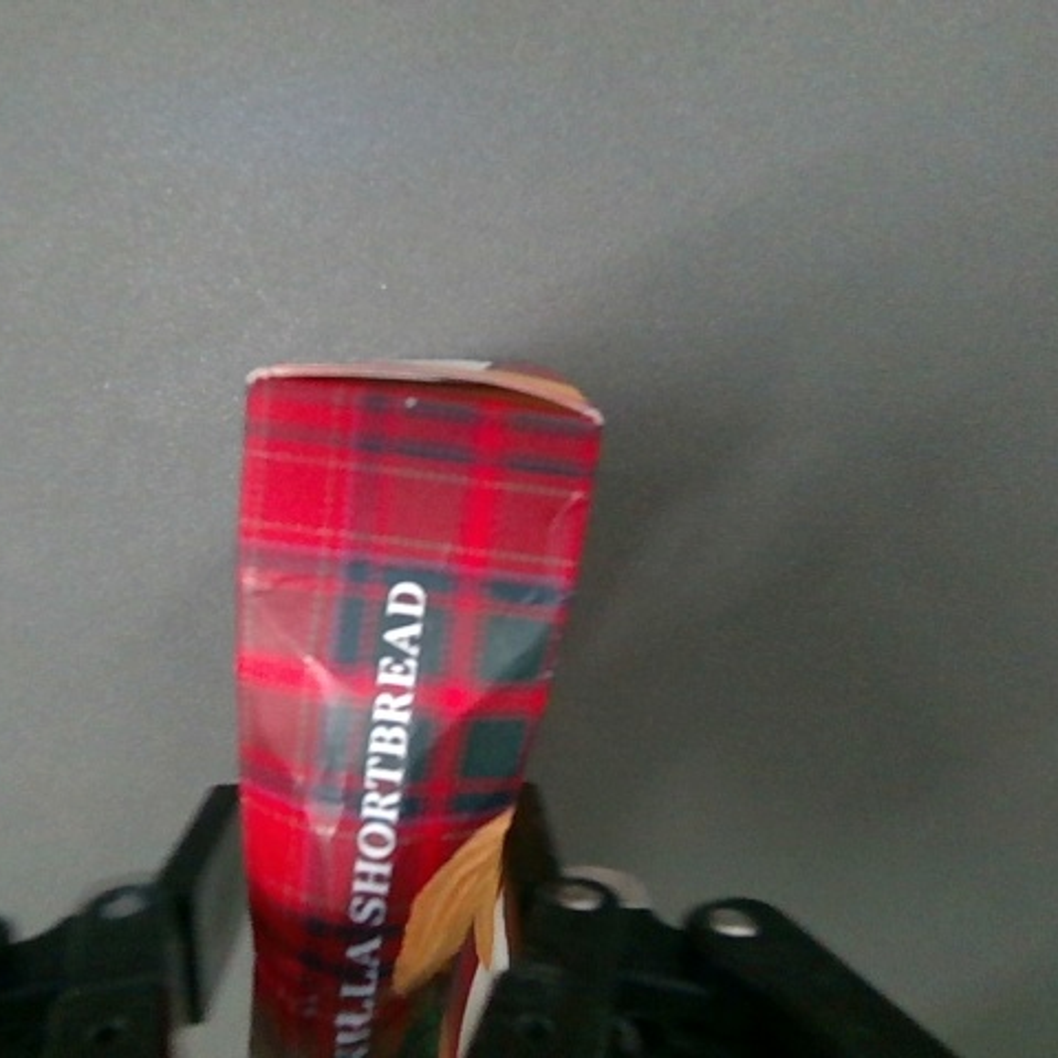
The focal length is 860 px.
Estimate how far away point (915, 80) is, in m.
0.176
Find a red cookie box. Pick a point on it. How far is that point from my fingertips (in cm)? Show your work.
Where the fingertips would meet: at (365, 814), depth ≈ 16.3 cm
Red cookie box: at (406, 686), depth ≈ 11.6 cm
Forward = object depth − fingertip depth = 11.6 − 16.3 = -4.7 cm
Right of the fingertips ≈ 0.9 cm
Down from the fingertips ≈ -3.3 cm
Total distance = √(forward² + right² + down²) = √((-4.7)² + 0.9² + (-3.3)²) = 5.8 cm
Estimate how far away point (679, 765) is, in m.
0.208
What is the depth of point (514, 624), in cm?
11.5
